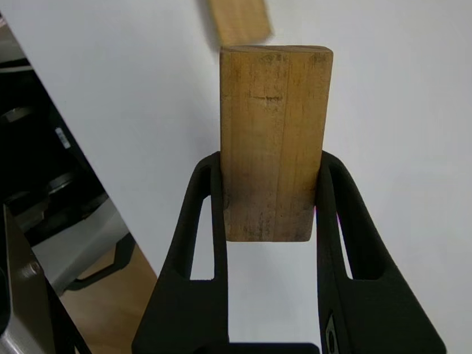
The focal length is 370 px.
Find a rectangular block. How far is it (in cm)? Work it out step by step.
Location: (273, 138)
Endpoints: (221, 143), (322, 143)
Apparent size = 322 - 221 = 101 px
Real size ≈ 3.3 cm
Distance from the camera = focal length · real size / apparent size = 370 · 3.3 / 101 = 12.1 cm
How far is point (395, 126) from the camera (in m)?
0.282
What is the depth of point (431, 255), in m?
0.304
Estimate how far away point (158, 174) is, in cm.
27.2
